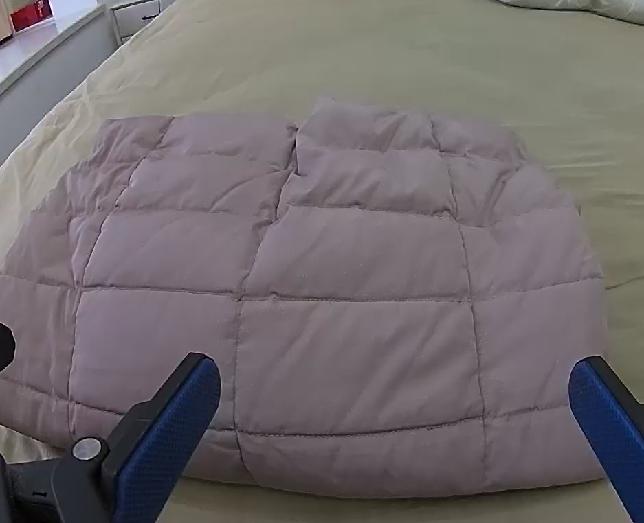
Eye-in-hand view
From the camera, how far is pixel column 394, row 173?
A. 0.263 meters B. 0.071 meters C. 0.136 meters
A
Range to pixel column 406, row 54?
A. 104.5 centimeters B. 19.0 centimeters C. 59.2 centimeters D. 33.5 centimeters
C
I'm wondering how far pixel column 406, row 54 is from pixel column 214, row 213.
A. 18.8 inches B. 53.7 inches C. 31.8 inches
A
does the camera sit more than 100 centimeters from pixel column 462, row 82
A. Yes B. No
B
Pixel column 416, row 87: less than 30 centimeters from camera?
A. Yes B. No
B
